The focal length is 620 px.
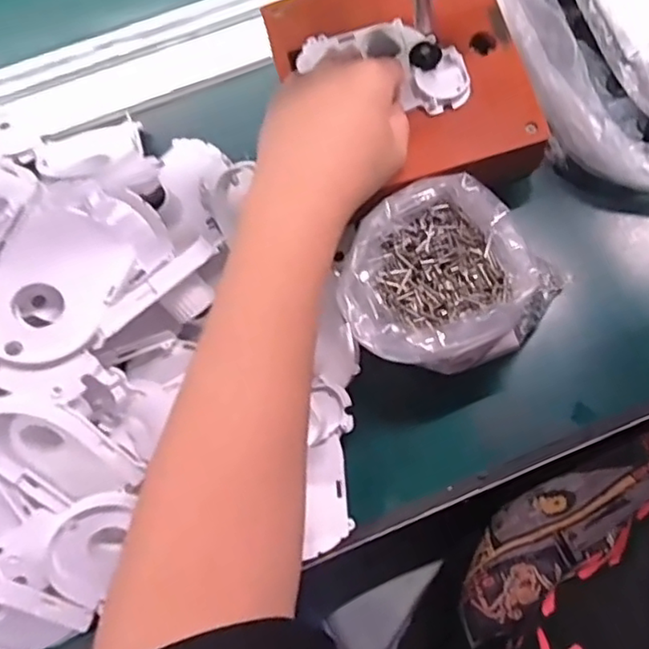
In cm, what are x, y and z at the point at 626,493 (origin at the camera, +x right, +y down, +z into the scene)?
(19.2, 10.6, 36.7)

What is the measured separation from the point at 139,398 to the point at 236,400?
128 millimetres

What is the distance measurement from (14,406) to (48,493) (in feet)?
0.222

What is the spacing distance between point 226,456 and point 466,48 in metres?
0.286

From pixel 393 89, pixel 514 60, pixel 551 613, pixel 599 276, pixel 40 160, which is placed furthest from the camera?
pixel 599 276

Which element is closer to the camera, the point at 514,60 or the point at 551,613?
the point at 551,613

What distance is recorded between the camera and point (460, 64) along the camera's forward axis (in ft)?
1.201

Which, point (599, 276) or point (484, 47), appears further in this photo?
point (599, 276)

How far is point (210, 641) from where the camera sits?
0.860ft

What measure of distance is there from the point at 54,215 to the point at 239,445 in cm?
19.2

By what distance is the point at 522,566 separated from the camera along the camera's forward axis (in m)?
0.359

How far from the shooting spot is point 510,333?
1.088 feet

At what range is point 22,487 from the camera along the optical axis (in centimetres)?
40.0

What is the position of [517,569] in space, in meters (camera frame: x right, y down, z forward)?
(0.116, 0.143, 0.359)

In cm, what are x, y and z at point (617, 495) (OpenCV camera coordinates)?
(18.8, 10.8, 37.2)

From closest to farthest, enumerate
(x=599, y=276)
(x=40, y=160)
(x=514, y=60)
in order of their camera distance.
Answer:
(x=514, y=60)
(x=40, y=160)
(x=599, y=276)

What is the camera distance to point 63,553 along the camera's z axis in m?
0.398

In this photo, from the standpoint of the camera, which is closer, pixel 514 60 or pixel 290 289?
pixel 290 289

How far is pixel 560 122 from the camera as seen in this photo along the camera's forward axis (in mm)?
390

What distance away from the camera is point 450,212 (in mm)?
363

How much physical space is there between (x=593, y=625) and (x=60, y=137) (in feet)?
1.509

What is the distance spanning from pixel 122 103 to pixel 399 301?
29.1 centimetres

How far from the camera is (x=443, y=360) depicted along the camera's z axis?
1.101 ft
